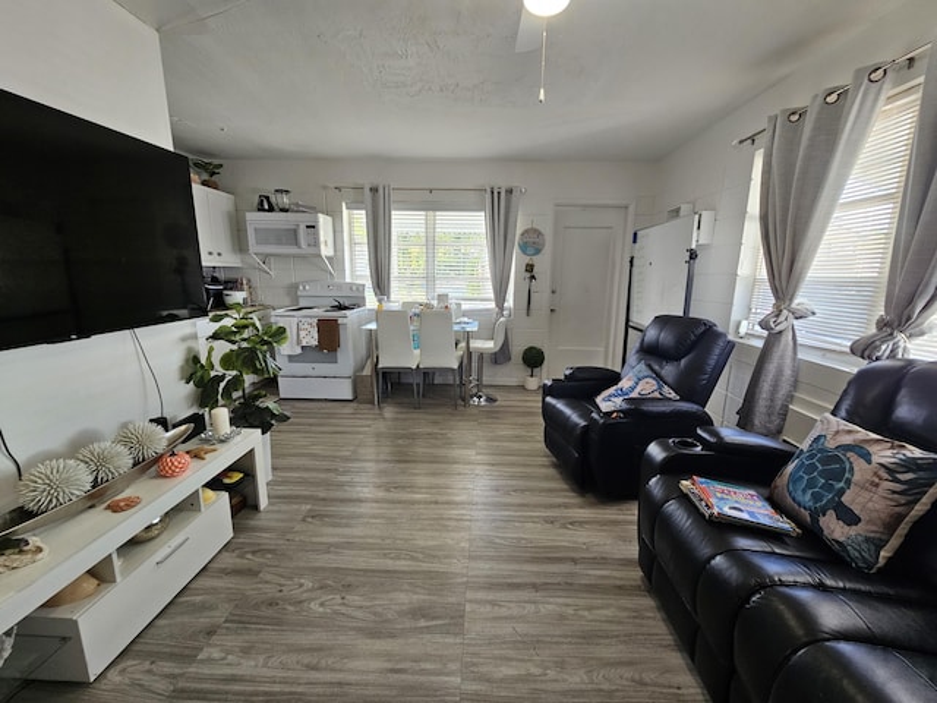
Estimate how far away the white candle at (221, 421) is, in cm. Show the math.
Endpoints: (220, 406), (220, 437)
Real size ≈ 15.5 cm
Size in pixels = 437 - 406 = 31 px
Focal length ≈ 380 px
Distance = focal length × real size / size in pixels = 380 × 15.5 / 31 = 190.0 cm
